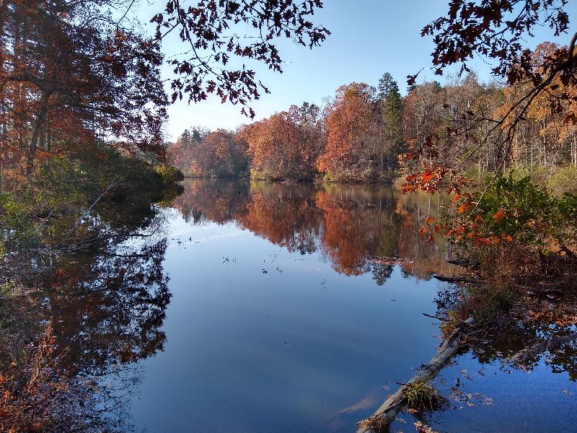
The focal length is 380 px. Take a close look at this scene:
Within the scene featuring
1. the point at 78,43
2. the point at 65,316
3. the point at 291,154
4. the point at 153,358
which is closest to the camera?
the point at 153,358

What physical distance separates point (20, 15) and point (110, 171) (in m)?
11.0

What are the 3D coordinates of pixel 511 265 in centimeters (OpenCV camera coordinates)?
(481, 106, 813)

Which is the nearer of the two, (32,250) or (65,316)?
(65,316)

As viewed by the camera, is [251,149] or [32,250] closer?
[32,250]

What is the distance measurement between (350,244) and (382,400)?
10.5m

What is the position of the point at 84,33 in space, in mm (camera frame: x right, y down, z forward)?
(-7848, -7043, 14547)

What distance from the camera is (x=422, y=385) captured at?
4828mm

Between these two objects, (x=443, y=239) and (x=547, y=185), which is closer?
(x=443, y=239)

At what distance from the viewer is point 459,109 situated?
36.9 m

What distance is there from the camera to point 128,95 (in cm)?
1662

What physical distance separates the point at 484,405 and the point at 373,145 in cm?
4528

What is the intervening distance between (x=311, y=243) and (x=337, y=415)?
36.4ft

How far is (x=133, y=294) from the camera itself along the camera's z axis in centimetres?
907

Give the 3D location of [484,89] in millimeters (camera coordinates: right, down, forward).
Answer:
(21664, -14004, 41781)

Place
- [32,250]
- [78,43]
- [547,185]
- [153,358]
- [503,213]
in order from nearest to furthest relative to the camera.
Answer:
1. [503,213]
2. [153,358]
3. [32,250]
4. [78,43]
5. [547,185]

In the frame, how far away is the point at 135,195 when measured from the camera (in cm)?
3158

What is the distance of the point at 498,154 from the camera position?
3.44 metres

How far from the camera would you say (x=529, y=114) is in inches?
1024

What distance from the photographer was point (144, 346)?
6.52 meters

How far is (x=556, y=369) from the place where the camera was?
549 cm

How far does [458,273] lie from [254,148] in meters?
58.3

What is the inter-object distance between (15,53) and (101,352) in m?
13.5
